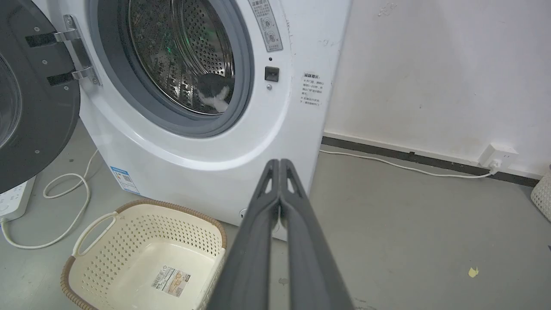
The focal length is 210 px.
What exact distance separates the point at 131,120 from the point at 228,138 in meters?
0.26

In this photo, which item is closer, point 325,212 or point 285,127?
point 285,127

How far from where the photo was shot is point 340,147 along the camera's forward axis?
3.190ft

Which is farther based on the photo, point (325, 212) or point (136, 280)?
point (325, 212)

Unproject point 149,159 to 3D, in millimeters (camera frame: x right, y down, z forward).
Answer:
(-327, 19, 546)

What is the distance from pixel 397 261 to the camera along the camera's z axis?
587mm

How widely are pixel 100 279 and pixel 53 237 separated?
0.30 metres

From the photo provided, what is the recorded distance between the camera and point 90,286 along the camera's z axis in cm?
42.5

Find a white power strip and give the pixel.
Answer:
(13, 199)

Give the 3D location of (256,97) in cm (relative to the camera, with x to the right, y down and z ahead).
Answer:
(-3.2, -9.6, 36.9)

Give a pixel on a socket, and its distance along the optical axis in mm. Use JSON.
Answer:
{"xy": [497, 156], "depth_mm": 761}

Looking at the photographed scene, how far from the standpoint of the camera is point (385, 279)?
549 mm

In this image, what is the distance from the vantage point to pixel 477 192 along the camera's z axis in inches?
30.83

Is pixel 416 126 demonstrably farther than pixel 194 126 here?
Yes

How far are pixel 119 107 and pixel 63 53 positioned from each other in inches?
5.58

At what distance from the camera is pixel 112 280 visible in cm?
48.7

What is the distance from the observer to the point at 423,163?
0.89 metres

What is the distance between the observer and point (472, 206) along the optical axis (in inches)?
28.88

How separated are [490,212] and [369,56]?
0.70m
